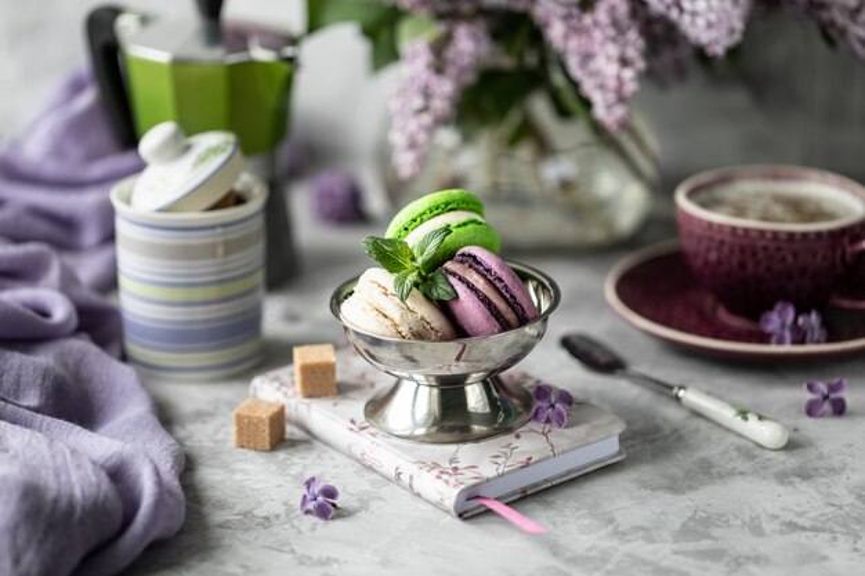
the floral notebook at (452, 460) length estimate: 0.155 meters.
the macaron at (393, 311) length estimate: 0.045 meters.
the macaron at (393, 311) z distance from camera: 0.806 meters.
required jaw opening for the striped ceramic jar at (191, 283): 0.077 meters.
